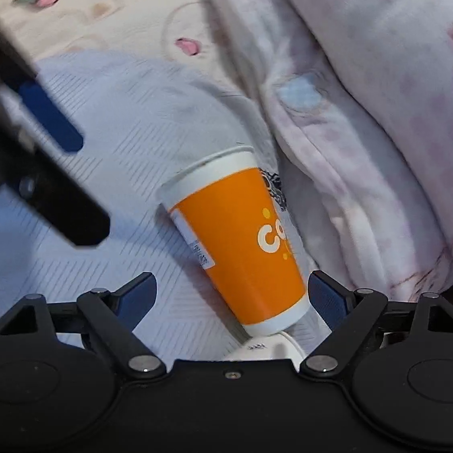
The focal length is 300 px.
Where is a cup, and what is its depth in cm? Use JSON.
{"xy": [244, 239], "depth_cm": 21.4}
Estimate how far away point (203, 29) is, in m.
0.422
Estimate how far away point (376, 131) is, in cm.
28.4
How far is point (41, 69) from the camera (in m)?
0.247
